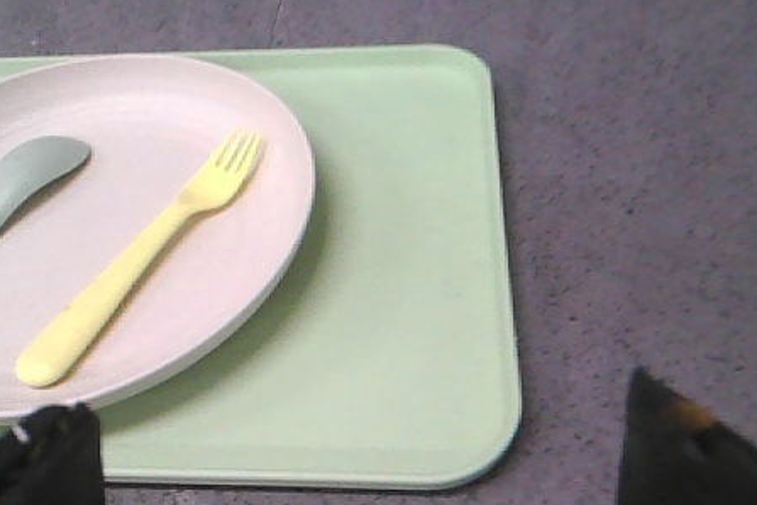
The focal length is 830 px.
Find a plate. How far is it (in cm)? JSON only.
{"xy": [153, 114], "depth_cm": 44.9}
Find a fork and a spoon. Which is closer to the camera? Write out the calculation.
Fork: pixel (60, 346), depth: about 34.1 cm
Spoon: pixel (36, 163), depth: about 41.7 cm
Depths: 34.1 < 41.7
Answer: fork
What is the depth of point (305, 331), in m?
0.34
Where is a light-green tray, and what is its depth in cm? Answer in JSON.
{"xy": [371, 377], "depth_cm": 32.6}
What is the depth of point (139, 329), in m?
0.35
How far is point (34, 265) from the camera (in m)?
0.39
